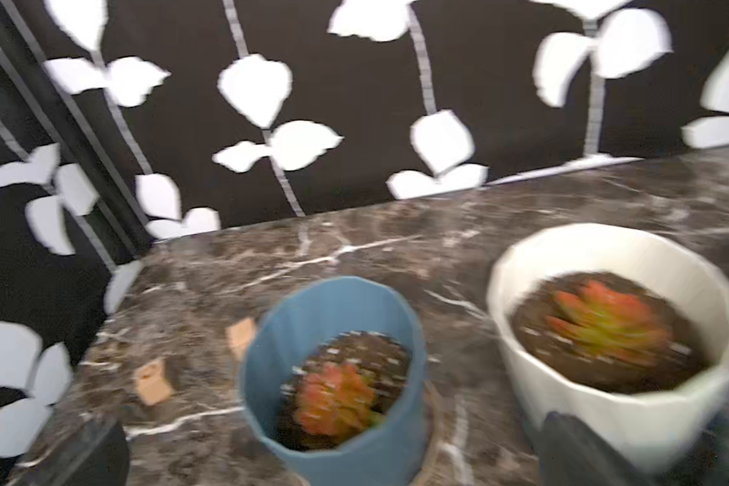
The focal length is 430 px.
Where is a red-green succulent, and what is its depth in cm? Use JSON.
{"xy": [614, 327], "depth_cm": 28.7}
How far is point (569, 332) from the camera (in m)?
0.299
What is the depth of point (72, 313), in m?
0.628
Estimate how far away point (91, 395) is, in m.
0.518
